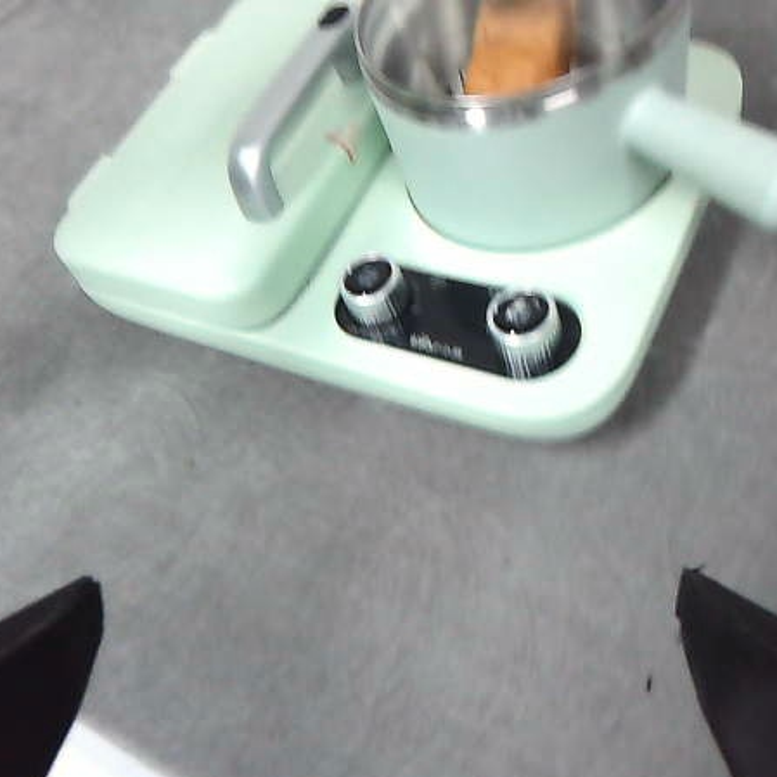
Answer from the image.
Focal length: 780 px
**Question:** I need the distance from the fingertips to the chrome handle. Report lengths in centimetres. A rough figure will do. Digits only.
**Answer:** 38

